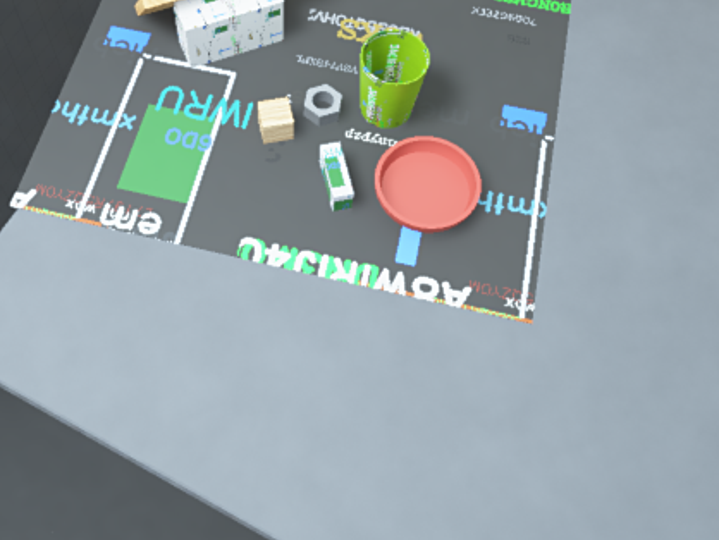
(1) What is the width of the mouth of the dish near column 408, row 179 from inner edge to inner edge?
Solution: 85 millimetres
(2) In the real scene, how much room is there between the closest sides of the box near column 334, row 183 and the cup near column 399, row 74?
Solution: 47 millimetres
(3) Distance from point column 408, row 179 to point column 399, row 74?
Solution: 105 millimetres
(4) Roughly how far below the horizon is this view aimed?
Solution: 66°
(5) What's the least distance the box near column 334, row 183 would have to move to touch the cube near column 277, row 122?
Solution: 34 millimetres
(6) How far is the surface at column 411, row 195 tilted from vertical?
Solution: 90°
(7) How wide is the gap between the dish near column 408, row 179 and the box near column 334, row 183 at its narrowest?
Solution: 22 millimetres
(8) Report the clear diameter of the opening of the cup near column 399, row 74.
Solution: 58 millimetres
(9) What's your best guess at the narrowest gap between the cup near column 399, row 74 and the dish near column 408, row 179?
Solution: 24 millimetres
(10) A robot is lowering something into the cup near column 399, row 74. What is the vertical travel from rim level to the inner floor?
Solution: 72 millimetres
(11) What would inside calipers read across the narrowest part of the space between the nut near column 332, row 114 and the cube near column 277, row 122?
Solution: 15 millimetres
